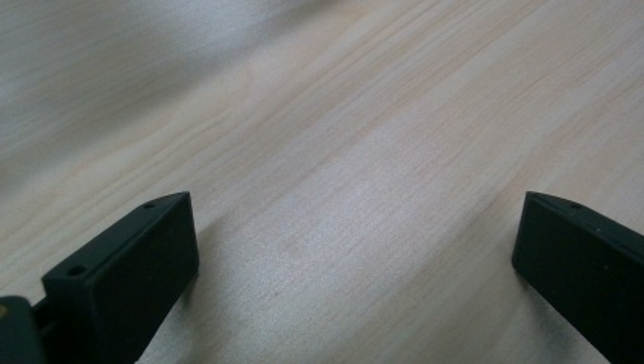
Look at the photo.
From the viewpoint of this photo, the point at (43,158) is 14.4 centimeters away.
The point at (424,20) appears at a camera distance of 17.6 centimeters.
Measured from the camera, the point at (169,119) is 15.3 centimeters away.
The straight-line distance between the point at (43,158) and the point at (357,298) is 14.8 centimeters.
